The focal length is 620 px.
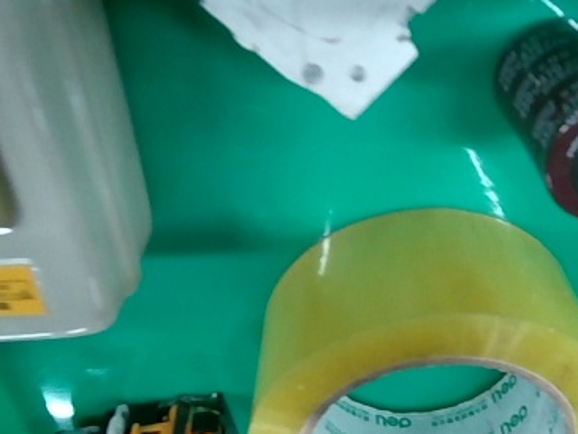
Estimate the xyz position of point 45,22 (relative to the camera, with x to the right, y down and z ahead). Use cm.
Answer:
(-4.7, -3.7, 12.5)

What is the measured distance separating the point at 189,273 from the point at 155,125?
0.170 ft

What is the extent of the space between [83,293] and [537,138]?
0.350ft

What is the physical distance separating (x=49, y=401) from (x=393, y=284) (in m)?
0.15

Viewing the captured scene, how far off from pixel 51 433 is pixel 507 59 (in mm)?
216

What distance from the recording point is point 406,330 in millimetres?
152

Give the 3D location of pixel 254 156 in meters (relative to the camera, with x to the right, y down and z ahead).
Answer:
(-0.010, -0.017, 0.178)

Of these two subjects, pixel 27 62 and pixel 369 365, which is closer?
pixel 27 62

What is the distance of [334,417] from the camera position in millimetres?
217

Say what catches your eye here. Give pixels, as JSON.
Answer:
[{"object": "tape", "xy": [441, 371]}]

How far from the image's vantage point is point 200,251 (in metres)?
0.20

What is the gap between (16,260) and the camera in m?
0.14

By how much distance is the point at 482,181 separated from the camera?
0.18 meters

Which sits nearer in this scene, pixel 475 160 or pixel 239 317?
pixel 475 160

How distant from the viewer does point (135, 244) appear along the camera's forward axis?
16.6 centimetres

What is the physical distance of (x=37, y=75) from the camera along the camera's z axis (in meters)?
0.12

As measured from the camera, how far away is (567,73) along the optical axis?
0.13 metres

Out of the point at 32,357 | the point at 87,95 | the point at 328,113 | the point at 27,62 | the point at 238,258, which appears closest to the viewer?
the point at 27,62
